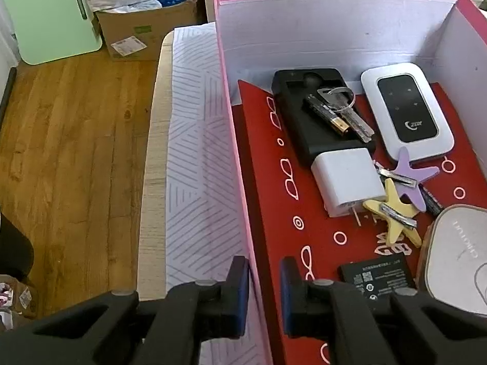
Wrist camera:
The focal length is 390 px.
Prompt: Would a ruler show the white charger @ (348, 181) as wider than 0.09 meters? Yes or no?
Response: no

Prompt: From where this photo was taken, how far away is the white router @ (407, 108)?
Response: I'd estimate 30.4 centimeters.

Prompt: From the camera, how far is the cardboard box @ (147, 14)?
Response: It's 116.5 centimeters away.

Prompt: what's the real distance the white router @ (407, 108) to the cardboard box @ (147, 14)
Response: The distance is about 110.4 centimeters.

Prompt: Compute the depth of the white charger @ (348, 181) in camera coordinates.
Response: Depth: 25.5 centimeters.

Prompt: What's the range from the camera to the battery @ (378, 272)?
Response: Depth: 23.1 centimeters.

